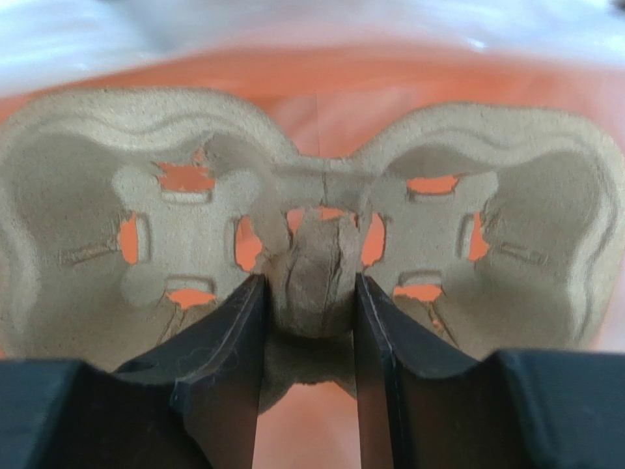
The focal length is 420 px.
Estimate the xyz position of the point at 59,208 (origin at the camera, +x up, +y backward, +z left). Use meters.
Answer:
(0.008, -0.132, 0.081)

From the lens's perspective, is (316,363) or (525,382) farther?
(316,363)

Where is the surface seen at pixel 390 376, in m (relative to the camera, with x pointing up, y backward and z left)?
(-0.024, -0.072, -0.013)

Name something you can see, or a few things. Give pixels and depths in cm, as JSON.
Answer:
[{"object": "pulp cup carrier", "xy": [312, 195], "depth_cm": 12.0}]

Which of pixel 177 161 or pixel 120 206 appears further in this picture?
pixel 120 206

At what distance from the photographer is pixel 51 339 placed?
136 millimetres

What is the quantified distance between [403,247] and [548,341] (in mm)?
62

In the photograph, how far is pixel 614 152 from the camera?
5.20 inches

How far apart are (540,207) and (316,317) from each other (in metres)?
0.09

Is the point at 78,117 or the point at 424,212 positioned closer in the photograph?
the point at 78,117

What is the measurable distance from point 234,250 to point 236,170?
0.102 ft

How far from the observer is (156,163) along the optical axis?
0.466ft

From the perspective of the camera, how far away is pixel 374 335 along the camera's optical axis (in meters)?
0.09

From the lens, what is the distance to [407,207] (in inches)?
6.37

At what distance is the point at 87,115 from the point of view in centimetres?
11.3

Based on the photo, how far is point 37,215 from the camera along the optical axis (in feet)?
0.42

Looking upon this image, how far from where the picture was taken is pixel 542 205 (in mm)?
153

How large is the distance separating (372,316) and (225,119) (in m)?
0.07
